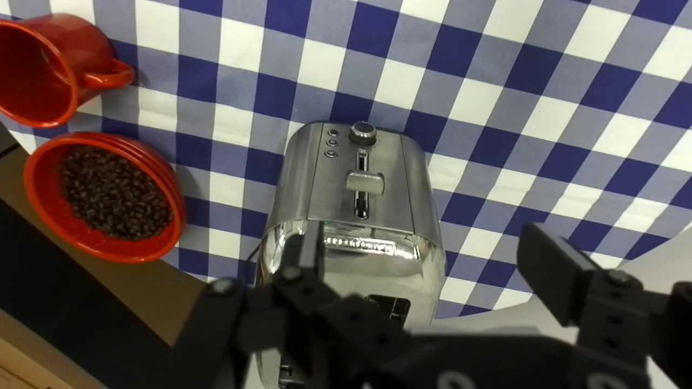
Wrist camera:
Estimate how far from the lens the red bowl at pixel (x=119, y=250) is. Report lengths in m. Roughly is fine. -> Approximately 0.46 meters.
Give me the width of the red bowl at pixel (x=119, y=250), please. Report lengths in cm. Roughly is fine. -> Approximately 16 centimeters.
